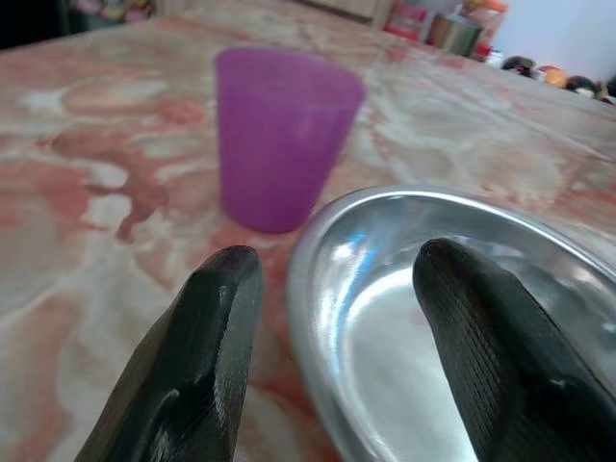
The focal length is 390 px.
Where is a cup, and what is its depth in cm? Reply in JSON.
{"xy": [284, 134], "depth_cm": 15.6}
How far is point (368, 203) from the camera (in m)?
0.178
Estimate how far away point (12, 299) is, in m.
0.145
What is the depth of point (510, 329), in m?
0.064
